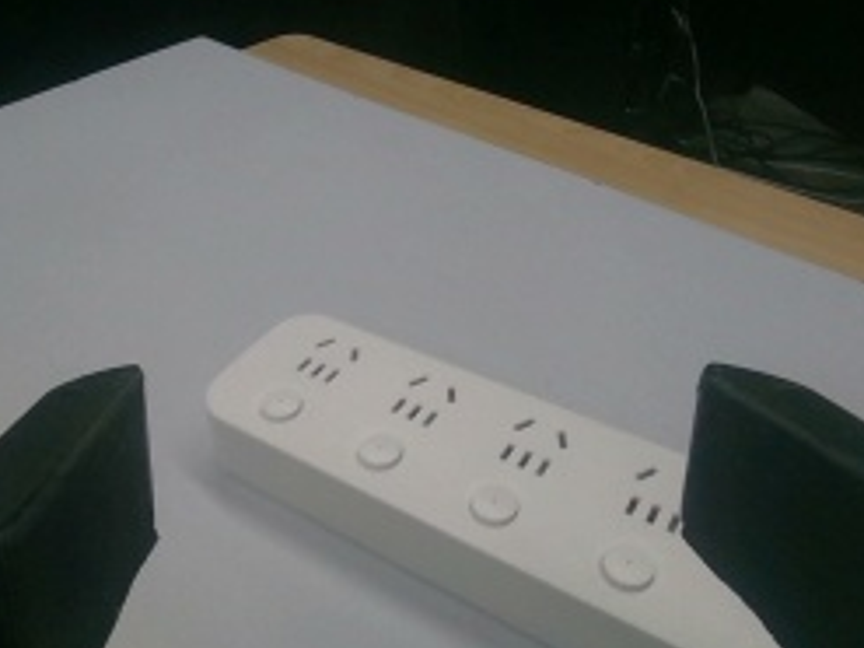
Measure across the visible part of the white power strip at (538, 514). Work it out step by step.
Real size: about 7.1 cm
Edge pixels: (487, 612), (586, 423)
Size in pixels = sqrt((586 - 487)^2 + (612 - 423)^2) = 213 px
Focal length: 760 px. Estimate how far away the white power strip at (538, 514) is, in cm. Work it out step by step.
Distance = focal length * real size / size in pixels = 760 * 7.1 / 213 = 25.3 cm
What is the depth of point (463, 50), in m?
1.74
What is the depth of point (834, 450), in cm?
7.6
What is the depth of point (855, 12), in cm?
150.9
